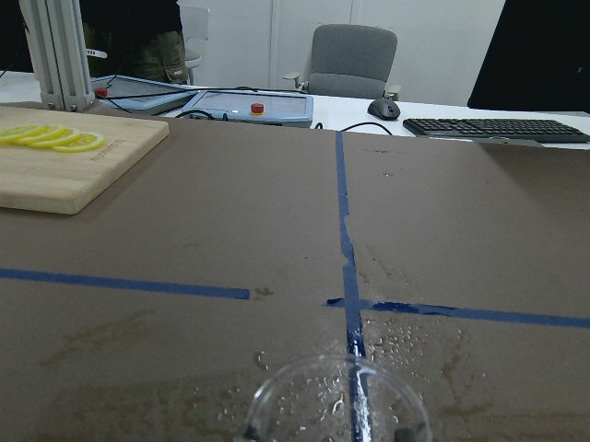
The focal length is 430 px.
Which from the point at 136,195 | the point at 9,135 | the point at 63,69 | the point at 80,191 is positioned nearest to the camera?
the point at 80,191

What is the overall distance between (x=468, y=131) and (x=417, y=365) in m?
0.86

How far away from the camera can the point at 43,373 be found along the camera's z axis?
22.7 cm

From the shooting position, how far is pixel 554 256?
36.9cm

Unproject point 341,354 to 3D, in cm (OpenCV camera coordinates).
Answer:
(2.7, 8.0, 25.4)

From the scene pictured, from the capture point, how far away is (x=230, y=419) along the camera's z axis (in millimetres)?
211

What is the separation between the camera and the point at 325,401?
0.736 feet

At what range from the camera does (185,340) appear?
0.835 feet

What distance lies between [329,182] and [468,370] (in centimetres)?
26.6

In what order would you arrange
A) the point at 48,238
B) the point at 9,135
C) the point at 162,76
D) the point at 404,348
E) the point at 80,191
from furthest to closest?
the point at 162,76
the point at 9,135
the point at 80,191
the point at 48,238
the point at 404,348

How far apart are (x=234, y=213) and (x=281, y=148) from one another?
0.608 ft

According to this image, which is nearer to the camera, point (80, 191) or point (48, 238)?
point (48, 238)

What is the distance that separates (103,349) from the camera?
9.63 inches

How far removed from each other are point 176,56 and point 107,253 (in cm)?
146.8

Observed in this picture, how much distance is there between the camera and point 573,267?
0.35m

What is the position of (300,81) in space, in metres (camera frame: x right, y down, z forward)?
(0.022, -0.795, 2.451)

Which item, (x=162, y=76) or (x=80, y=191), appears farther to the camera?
(x=162, y=76)

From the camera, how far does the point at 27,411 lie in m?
0.21

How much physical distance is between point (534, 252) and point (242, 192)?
27.6 centimetres

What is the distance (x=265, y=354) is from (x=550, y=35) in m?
0.66

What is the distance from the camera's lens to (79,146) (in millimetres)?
458

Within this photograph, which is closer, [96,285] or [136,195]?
[96,285]

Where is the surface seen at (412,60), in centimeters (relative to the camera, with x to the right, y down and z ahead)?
(65.1, -89.2, 238.4)
